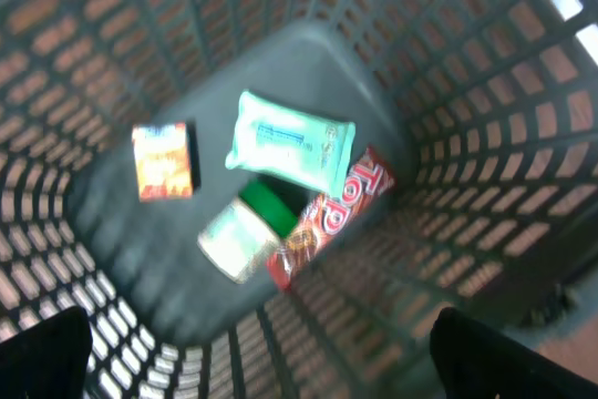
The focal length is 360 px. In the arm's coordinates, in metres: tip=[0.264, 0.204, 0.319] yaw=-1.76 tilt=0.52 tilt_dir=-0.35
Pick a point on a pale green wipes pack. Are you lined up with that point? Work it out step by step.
Pale green wipes pack: pixel (289, 138)
Where the gripper would land: (234, 252)
Error right in the image ≈ 0.057 m
Error up in the image ≈ 0.116 m
Image right, in the arm's axes = (cos(yaw), sin(yaw)) = (cos(-1.76), sin(-1.76)) = (-0.188, -0.982)
Image up, in the arm's axes = (-sin(yaw), cos(yaw)) = (0.982, -0.188)
Move = error right × image right + error up × image up = 0.057 × (-0.188, -0.982) + 0.116 × (0.982, -0.188) = (0.103, -0.078) m
New position = tip + move = (0.264, 0.204) + (0.103, -0.078) = (0.367, 0.126) m
Length of the move = √(0.103² + (-0.078)²) = 0.129 m
Lined up (within 0.02 m)? 0.129 ≥ 0.02, so no
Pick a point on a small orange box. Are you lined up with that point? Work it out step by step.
Small orange box: pixel (164, 161)
Where the gripper would land: (234, 252)
Error right in the image ≈ -0.070 m
Error up in the image ≈ 0.089 m
Image right, in the arm's axes = (cos(yaw), sin(yaw)) = (cos(-1.76), sin(-1.76)) = (-0.188, -0.982)
Image up, in the arm's axes = (-sin(yaw), cos(yaw)) = (0.982, -0.188)
Move = error right × image right + error up × image up = -0.070 × (-0.188, -0.982) + 0.089 × (0.982, -0.188) = (0.101, 0.052) m
New position = tip + move = (0.264, 0.204) + (0.101, 0.052) = (0.365, 0.256) m
Length of the move = √(0.101² + 0.052²) = 0.114 m
Lined up (within 0.02 m)? 0.114 ≥ 0.02, so no
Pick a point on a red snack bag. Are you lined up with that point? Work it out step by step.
Red snack bag: pixel (333, 216)
Where the gripper would land: (234, 252)
Error right in the image ≈ 0.108 m
Error up in the image ≈ 0.034 m
Image right, in the arm's axes = (cos(yaw), sin(yaw)) = (cos(-1.76), sin(-1.76)) = (-0.188, -0.982)
Image up, in the arm's axes = (-sin(yaw), cos(yaw)) = (0.982, -0.188)
Move = error right × image right + error up × image up = 0.108 × (-0.188, -0.982) + 0.034 × (0.982, -0.188) = (0.013, -0.112) m
New position = tip + move = (0.264, 0.204) + (0.013, -0.112) = (0.277, 0.092) m
Length of the move = √(0.013² + (-0.112)²) = 0.113 m
Lined up (within 0.02 m)? 0.113 ≥ 0.02, so no
